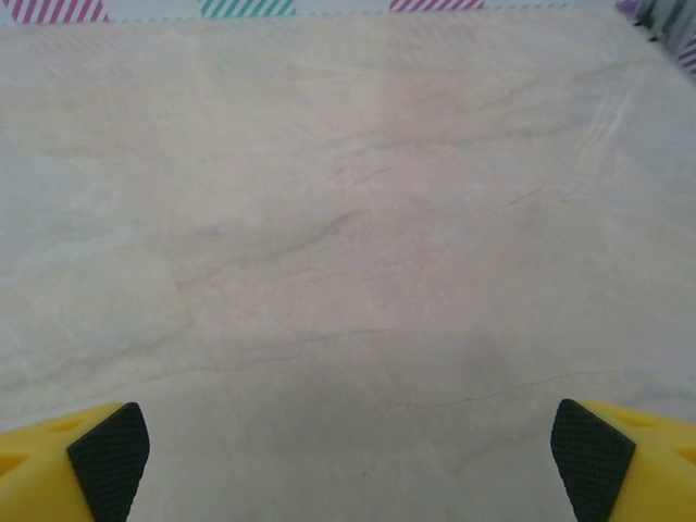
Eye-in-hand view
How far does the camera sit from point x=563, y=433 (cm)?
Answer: 8.8 cm
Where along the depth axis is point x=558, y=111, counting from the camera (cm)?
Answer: 27.8 cm
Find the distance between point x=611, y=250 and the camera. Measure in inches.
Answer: 8.0 in
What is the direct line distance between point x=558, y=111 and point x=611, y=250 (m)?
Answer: 0.119 m
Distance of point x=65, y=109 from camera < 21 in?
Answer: Yes
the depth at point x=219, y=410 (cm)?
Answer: 16.0 cm
